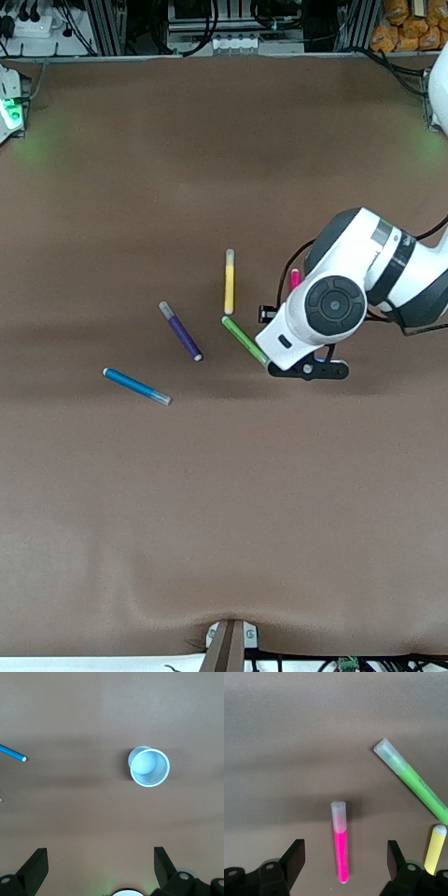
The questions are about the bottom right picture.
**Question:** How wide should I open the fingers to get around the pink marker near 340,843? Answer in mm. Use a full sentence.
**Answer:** The pink marker near 340,843 measures 16 mm across.

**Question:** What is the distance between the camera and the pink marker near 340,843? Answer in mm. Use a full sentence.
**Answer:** Looking through the camera, the pink marker near 340,843 is about 226 mm away.

